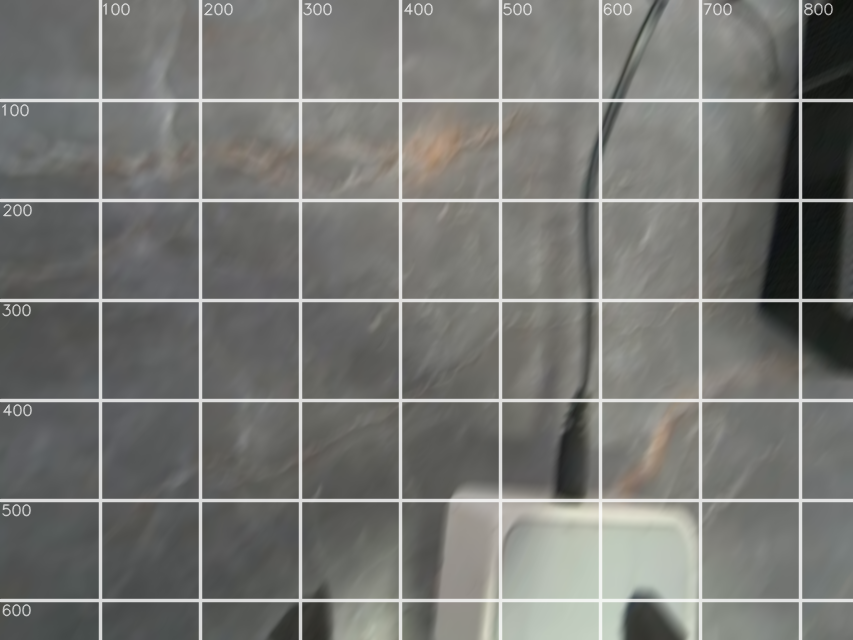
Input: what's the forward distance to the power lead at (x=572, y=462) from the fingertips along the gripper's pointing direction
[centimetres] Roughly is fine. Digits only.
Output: 5
